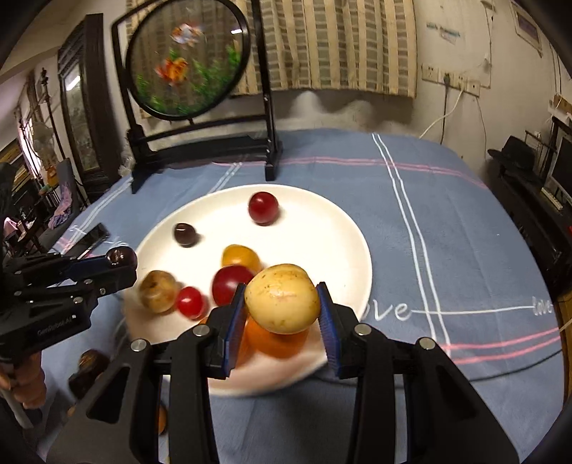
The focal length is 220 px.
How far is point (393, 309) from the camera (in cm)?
17.0
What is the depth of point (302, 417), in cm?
11.7
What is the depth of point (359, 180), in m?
0.33
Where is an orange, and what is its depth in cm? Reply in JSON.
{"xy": [277, 345], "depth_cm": 13.5}
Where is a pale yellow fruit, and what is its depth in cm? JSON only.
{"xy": [281, 297], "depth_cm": 9.6}
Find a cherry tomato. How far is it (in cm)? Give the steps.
Pixel: (263, 203)
Endpoints: (263, 191), (263, 225)
Apparent size = 225 - 191 = 34 px
Physical size ~ 4.0 cm
Depth = focal length * physical size / apparent size = 220 * 4.0 / 34 = 25.9 cm
